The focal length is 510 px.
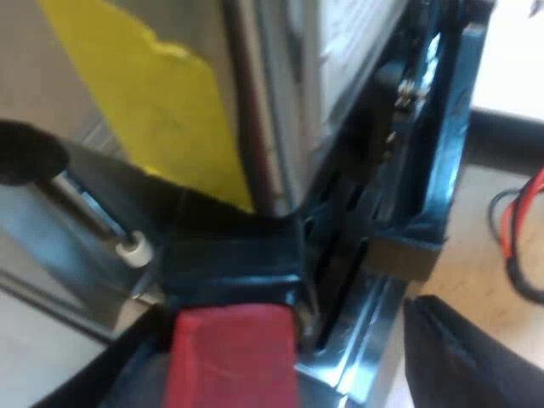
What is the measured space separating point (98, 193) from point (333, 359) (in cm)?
12.9

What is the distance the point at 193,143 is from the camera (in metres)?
0.08

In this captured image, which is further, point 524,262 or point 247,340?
point 524,262

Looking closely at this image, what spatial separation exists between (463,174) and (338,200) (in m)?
0.12

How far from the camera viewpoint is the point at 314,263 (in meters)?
0.27

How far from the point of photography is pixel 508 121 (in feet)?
1.23

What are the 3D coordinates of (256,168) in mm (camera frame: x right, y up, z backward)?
(-4, 8, -80)

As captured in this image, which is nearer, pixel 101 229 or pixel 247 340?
pixel 247 340

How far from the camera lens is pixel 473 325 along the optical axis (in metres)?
0.10

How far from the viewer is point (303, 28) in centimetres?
6.4

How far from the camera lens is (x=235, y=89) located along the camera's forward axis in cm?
6.7

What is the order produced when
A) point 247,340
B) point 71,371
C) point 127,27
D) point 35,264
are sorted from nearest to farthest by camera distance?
1. point 127,27
2. point 247,340
3. point 35,264
4. point 71,371

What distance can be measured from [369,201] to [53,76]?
0.719 ft

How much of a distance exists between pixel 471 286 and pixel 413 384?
21.9cm

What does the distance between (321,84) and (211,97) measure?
1.6 centimetres

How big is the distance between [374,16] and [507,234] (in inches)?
11.17

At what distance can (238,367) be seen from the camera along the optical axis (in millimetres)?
88

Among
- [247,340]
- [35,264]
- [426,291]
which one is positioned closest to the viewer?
[247,340]

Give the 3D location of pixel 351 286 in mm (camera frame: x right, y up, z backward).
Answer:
(37, -35, -260)

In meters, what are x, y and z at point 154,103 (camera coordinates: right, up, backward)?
(-0.018, 0.017, -0.076)

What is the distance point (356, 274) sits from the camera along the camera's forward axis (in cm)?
26.4

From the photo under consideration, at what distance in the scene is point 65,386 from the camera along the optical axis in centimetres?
8.2

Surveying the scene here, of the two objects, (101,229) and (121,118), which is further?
(101,229)
